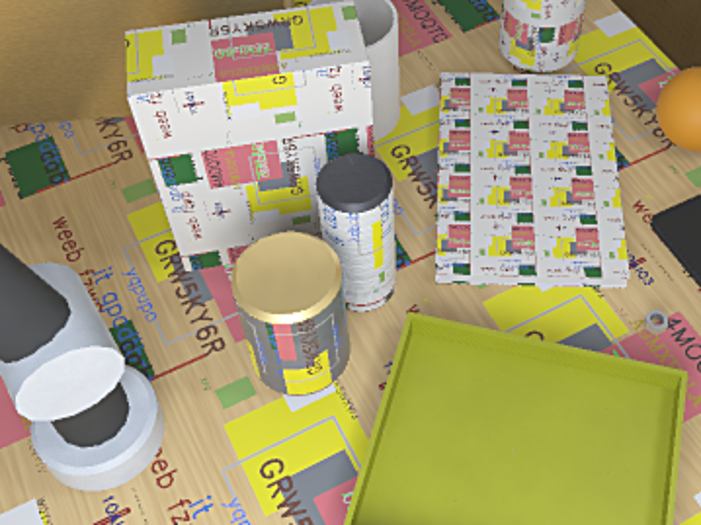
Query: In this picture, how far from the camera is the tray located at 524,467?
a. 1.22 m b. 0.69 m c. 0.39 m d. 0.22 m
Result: b
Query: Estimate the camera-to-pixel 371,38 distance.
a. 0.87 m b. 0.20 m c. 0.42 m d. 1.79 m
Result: a
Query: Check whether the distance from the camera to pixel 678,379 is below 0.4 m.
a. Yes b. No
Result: b
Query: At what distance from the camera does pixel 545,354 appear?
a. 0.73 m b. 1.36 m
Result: a
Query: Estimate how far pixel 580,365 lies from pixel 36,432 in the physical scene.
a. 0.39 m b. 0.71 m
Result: a
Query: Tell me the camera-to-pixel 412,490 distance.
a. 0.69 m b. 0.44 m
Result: a
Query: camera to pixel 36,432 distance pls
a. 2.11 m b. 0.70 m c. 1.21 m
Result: b
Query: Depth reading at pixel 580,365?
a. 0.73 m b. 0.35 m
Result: a
